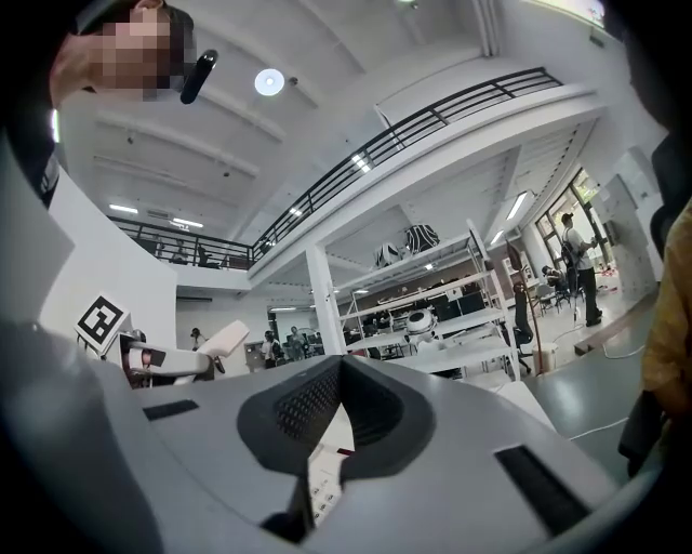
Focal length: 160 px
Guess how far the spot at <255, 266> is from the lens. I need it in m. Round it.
3.6 meters
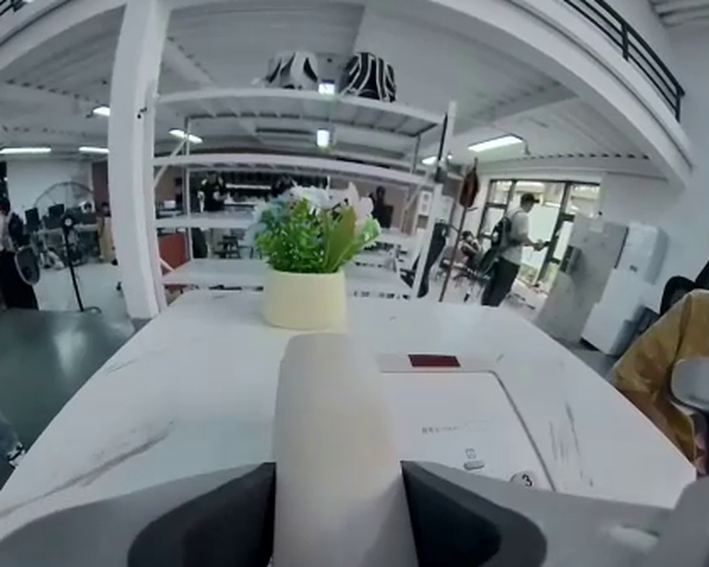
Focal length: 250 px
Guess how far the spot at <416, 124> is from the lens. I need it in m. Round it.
1.7 meters
